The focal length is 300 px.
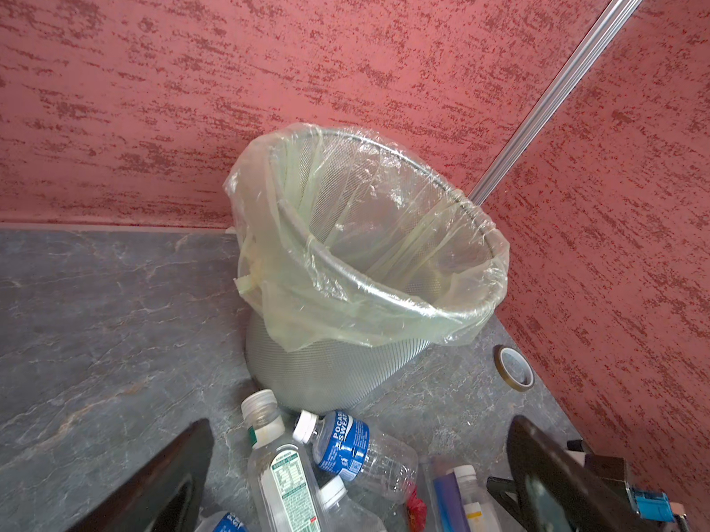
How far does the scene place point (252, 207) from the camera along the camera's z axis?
22.9cm

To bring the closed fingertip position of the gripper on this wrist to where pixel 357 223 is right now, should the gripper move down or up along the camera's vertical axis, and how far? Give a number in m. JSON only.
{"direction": "up", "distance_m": 0.111}

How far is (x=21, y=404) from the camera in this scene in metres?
0.315

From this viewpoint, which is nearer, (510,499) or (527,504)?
(527,504)

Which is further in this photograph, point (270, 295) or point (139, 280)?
point (139, 280)

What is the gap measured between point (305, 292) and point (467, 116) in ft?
1.928

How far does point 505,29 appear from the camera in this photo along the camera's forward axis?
0.517m

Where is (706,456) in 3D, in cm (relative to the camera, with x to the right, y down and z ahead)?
(61.3, 31.0, 51.2)

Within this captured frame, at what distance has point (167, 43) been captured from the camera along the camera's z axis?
0.361 metres

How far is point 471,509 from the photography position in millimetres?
375

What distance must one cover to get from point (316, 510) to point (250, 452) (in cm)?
10.8

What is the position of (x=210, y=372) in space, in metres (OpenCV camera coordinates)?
(-0.194, 0.134, 0.406)

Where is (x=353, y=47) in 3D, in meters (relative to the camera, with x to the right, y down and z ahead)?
(-0.001, -0.302, 0.441)

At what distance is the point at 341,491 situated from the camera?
1.121ft

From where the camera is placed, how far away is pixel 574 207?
0.663 meters

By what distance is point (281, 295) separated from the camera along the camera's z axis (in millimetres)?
236

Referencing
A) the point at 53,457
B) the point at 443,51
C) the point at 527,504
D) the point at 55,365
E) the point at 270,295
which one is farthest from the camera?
the point at 443,51

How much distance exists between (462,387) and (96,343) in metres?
0.571

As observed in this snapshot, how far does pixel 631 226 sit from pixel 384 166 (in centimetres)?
54.0

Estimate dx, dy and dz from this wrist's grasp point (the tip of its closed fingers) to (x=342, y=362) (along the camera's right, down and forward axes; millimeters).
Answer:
(-13, 42, 210)

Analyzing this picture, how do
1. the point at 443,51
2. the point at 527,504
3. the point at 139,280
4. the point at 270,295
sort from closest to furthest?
1. the point at 527,504
2. the point at 270,295
3. the point at 139,280
4. the point at 443,51

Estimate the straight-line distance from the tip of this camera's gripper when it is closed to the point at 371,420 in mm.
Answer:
398

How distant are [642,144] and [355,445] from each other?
0.723 metres

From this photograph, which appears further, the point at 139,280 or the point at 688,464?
the point at 688,464

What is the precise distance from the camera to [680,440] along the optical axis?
1.761ft

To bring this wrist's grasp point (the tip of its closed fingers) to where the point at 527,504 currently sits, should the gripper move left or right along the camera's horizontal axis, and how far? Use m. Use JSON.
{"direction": "right", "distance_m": 0.048}

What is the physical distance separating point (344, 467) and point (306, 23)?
52.8 centimetres
